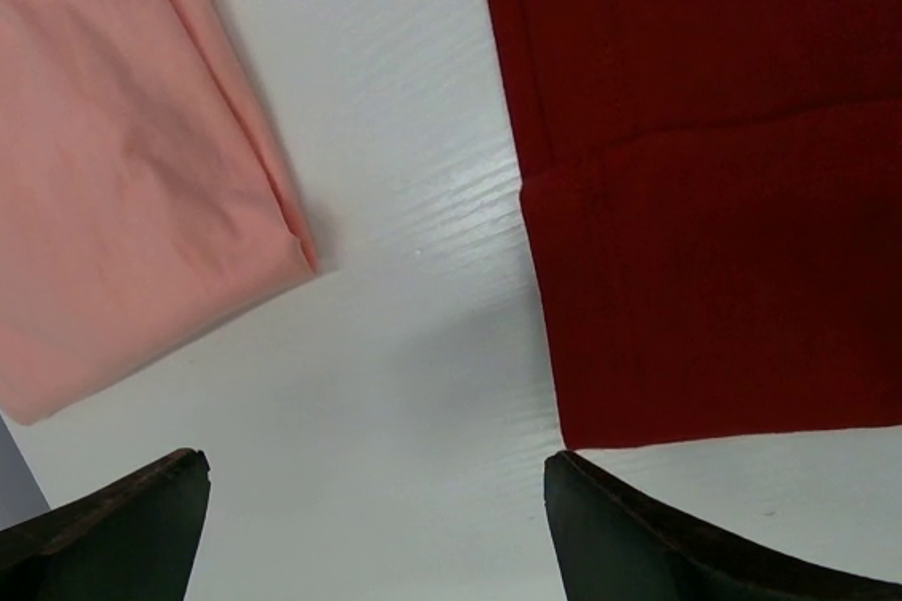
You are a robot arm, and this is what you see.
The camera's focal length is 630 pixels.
The gripper must shift which way to line up with the pink cloth at x=88, y=195, left or right? Left, I think.
